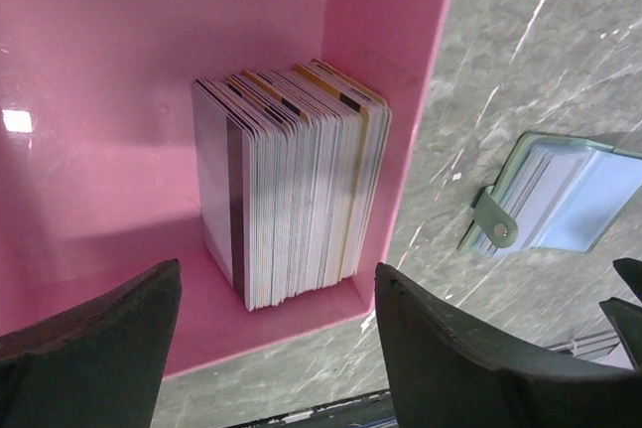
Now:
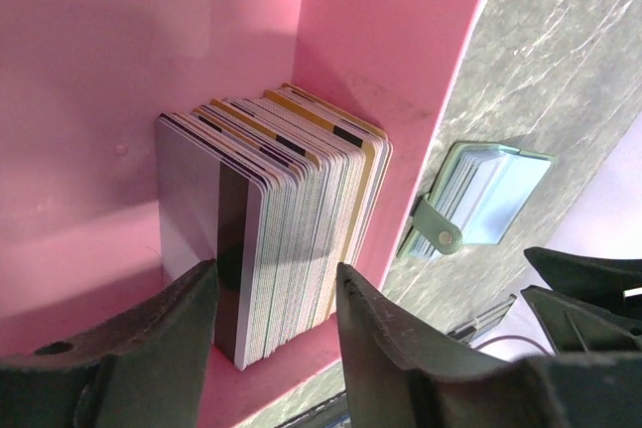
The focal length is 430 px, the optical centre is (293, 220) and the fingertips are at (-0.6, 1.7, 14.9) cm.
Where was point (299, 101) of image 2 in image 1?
[319, 73]
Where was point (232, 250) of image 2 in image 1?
[237, 197]
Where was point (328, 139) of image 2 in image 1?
[329, 103]
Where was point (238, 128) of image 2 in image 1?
[254, 92]
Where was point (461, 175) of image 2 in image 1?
[530, 168]
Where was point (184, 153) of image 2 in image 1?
[205, 112]
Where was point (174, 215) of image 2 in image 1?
[211, 172]
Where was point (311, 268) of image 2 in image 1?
[314, 223]
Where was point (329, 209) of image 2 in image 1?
[327, 163]
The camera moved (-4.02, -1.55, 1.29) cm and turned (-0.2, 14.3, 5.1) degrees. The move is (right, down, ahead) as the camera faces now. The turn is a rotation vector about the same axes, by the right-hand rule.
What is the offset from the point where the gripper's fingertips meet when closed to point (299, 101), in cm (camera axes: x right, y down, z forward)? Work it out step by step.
Same point in image 1: (319, 73)
Lens distortion: small
Without the rotation = (319, 73) rotated by (0.2, -14.3, -5.1) degrees = (197, 71)
Shift in x = 197 - 299 = -102 px
Pixels from centre = 197 - 293 = -96 px
Depth = (focal length · move right - pixels from centre · move ahead) / shift = (430 · (-4.02) - (-96) · 1.29) / (-102) = (-1728.6 - (-123.84)) / (-102) = -1604.76 / (-102) = 15.7 cm
Right of the camera = (x - centre x) · depth / focal length = (299 - 293) · 15.7 / 430 = 0.2 cm
Down from the camera = (y - centre y) · depth / focal length = (101 - 220) · 15.7 / 430 = -4.3 cm
Offset = (right, down, depth) - fingertips = (0.2, -4.3, 15.7) - (-0.6, 1.7, 14.9) = (0.8, -6.0, 0.8) cm
Between the fingers? no
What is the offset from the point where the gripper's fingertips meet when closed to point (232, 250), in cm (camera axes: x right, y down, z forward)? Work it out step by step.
Same point in image 1: (237, 197)
Lens distortion: small
Without the rotation = (237, 197) rotated by (0.2, -14.3, -5.1) degrees = (120, 204)
Shift in x = 120 - 232 = -112 px
Pixels from centre = 120 - 293 = -173 px
Depth = (focal length · move right - pixels from centre · move ahead) / shift = (430 · (-4.02) - (-173) · 1.29) / (-112) = (-1728.6 - (-223.17)) / (-112) = -1505.43 / (-112) = 13.4 cm
Right of the camera = (x - centre x) · depth / focal length = (232 - 293) · 13.4 / 430 = -1.9 cm
Down from the camera = (y - centre y) · depth / focal length = (250 - 220) · 13.4 / 430 = 0.9 cm
Offset = (right, down, depth) - fingertips = (-1.9, 0.9, 13.4) - (-0.6, 1.7, 14.9) = (-1.3, -0.8, -1.5) cm
Between the fingers? maybe
